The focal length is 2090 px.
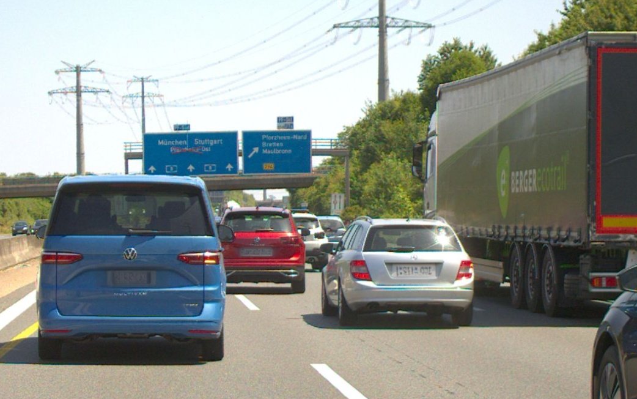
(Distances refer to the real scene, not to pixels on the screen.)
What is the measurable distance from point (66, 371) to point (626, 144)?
10667mm

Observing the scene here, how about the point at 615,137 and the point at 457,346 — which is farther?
the point at 615,137

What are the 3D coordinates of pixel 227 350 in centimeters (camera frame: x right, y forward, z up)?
(-91, 2098, -150)

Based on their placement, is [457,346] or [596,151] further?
[596,151]

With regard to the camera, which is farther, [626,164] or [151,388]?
[626,164]

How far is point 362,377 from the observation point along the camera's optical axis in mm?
18943

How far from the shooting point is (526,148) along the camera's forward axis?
110ft

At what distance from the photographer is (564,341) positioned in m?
24.5

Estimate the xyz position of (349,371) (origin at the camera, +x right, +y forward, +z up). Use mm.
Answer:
(298, 19805, -1607)

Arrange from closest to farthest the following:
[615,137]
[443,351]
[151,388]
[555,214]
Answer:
[151,388] → [443,351] → [615,137] → [555,214]

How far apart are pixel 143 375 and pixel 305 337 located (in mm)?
6031

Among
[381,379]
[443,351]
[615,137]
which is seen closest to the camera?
[381,379]

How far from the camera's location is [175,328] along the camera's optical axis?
20193mm

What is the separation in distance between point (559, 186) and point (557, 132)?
31.8 inches

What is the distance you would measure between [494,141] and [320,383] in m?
19.1

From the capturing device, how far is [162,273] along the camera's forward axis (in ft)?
67.0

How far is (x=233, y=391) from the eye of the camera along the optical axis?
57.0 ft

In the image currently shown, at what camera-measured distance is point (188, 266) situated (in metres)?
20.3

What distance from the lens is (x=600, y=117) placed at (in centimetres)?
2820

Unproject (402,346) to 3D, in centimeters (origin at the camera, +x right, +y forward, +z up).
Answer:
(93, 2330, -162)

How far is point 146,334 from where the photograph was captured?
20.3m

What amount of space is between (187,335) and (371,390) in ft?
10.8

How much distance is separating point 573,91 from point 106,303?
1167cm
